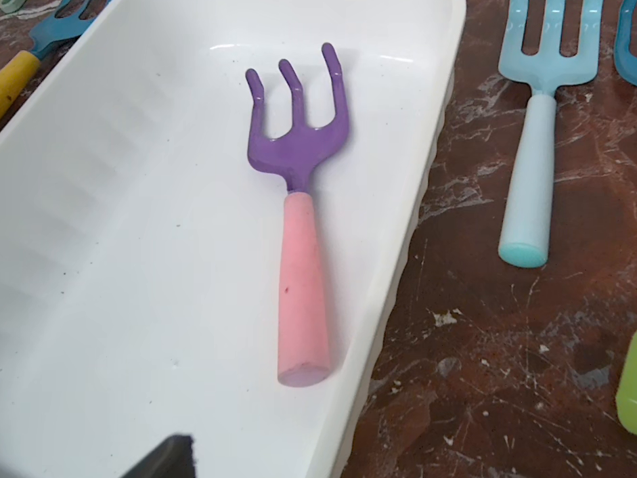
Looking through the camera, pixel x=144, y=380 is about 28.4 cm away.
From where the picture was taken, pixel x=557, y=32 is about 28.5 cm away.
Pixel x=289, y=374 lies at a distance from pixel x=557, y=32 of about 26.9 cm.
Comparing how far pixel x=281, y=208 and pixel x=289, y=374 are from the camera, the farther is pixel x=281, y=208.
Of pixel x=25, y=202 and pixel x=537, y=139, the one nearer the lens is pixel x=537, y=139.
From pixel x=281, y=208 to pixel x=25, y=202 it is 14.9 cm.
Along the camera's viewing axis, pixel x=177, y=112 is 37.3 cm out.
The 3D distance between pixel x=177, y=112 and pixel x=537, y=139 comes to 26.8 cm.
